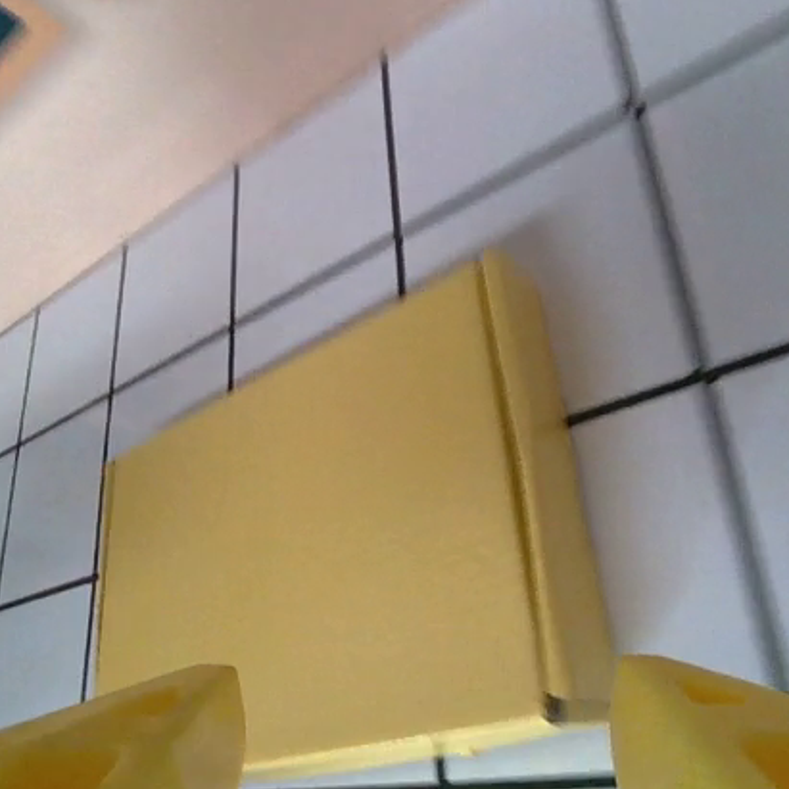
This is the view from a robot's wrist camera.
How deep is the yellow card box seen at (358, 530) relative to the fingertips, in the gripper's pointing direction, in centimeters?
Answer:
About 12.2 cm.
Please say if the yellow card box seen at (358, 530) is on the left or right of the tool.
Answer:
Left.
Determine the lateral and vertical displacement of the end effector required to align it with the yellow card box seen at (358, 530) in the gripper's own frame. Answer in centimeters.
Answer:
1.7 cm to the left and 5.9 cm down.
